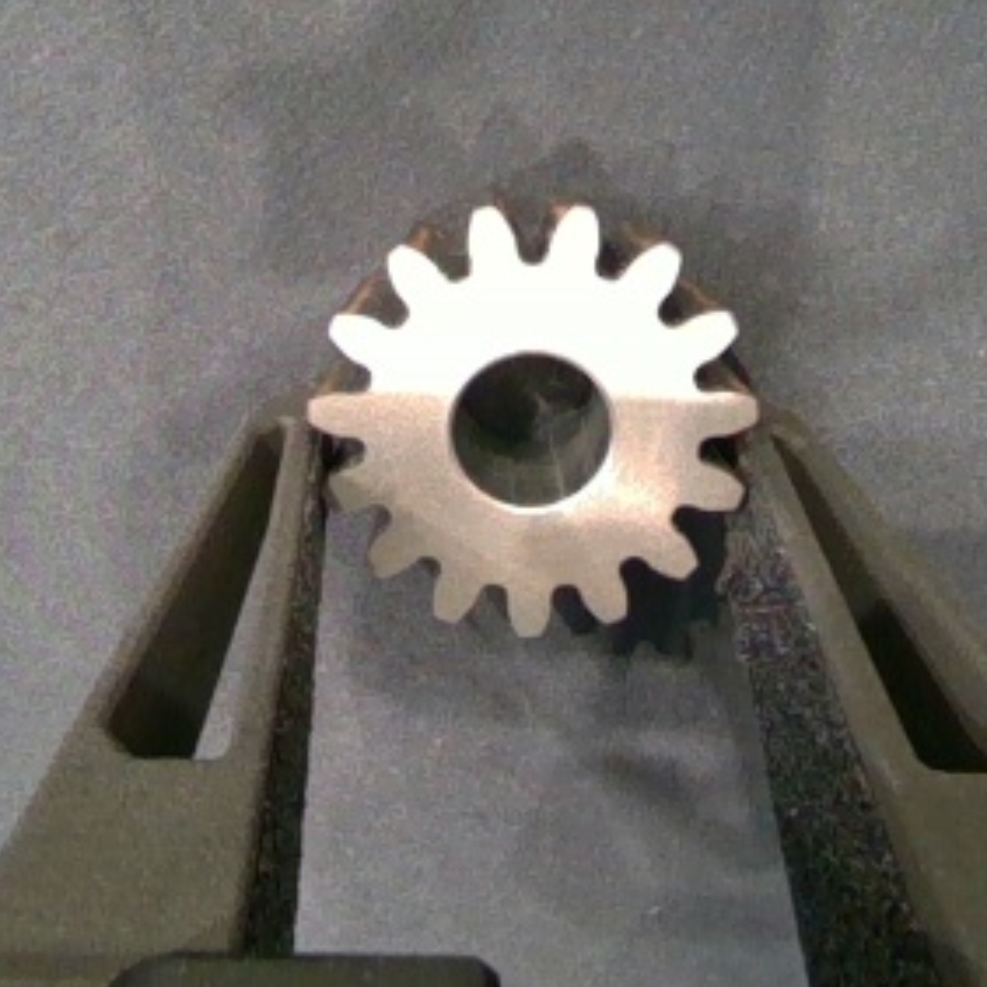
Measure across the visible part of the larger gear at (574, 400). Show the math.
Real size ≈ 3.9 cm
Opposite edges: (365, 505), (731, 322)
Size in pixels = √((731 − 365)² + (505 − 322)²) = 409 px
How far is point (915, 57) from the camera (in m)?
0.12
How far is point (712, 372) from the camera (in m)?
0.11
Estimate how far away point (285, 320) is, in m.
0.13
